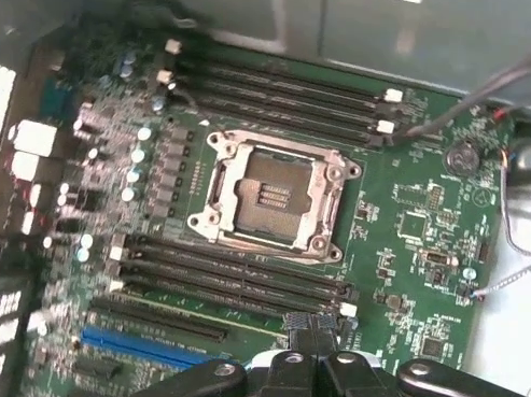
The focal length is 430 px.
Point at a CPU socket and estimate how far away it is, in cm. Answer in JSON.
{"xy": [276, 187], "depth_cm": 27.7}
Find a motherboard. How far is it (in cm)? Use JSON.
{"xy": [242, 188], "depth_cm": 27.7}
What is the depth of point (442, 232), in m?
0.275
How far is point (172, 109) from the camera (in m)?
0.284
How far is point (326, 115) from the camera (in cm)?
27.7
